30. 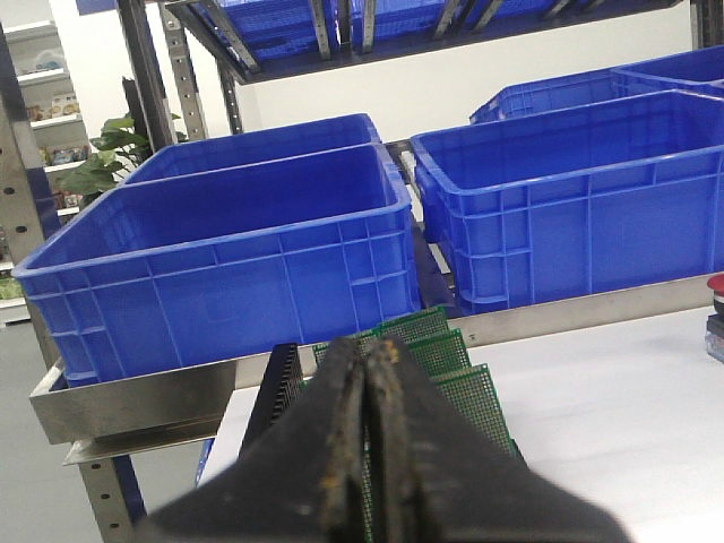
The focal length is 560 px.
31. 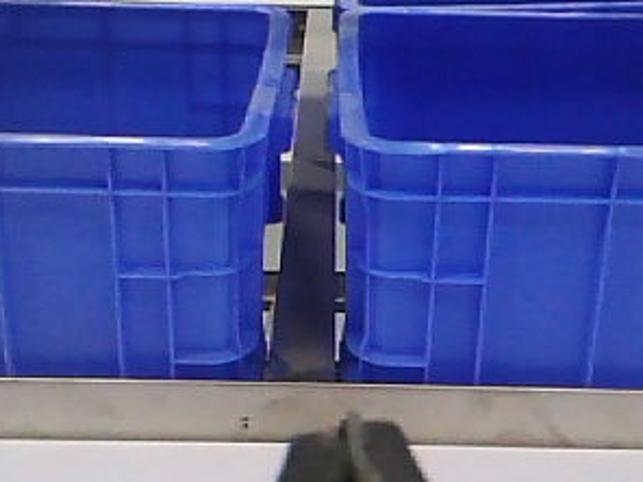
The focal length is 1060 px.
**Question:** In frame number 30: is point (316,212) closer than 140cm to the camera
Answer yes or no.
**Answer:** yes

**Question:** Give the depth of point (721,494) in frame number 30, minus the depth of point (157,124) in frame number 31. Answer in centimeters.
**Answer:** -44.4cm

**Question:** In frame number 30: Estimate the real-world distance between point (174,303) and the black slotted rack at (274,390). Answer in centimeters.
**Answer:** 22.2cm

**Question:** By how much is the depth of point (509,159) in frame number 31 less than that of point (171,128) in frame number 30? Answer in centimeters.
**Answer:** 62.5cm

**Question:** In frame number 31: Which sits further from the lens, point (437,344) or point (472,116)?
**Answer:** point (472,116)

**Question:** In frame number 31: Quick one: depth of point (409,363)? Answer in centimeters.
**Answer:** 57.9cm

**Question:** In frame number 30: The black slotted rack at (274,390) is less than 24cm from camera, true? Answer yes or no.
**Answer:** no

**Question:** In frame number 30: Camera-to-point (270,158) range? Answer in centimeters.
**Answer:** 107.7cm

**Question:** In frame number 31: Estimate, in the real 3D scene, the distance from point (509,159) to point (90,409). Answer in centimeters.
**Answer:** 26.1cm

